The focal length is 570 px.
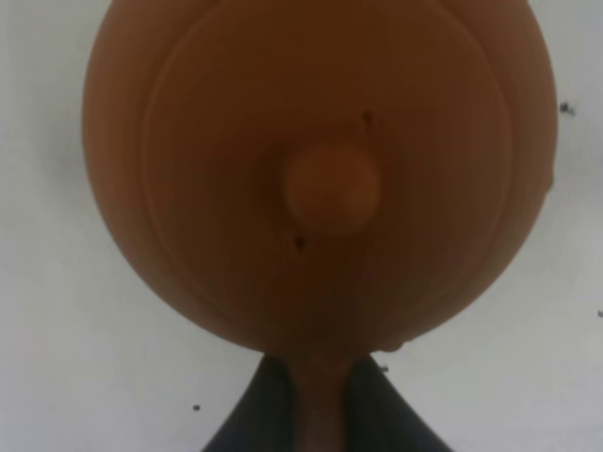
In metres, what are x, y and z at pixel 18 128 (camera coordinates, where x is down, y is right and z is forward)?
(-0.031, -0.092, 0.188)

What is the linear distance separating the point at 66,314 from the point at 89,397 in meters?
0.033

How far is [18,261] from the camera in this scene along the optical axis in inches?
7.89

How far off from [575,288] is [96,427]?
0.172 meters

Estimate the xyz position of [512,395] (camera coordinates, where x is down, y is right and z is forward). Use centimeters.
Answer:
(5.5, 6.8, 18.8)

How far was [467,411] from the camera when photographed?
19.1 cm

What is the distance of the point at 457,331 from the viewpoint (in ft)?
0.606

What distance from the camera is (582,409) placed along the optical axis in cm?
18.5

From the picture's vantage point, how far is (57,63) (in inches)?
7.10

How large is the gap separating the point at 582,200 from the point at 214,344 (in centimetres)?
12.5

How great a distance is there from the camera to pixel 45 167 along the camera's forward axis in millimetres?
190

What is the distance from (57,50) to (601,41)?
15.9cm

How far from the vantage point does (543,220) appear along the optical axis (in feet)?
0.565

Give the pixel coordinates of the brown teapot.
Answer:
(319, 179)

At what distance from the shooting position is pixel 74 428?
215 mm
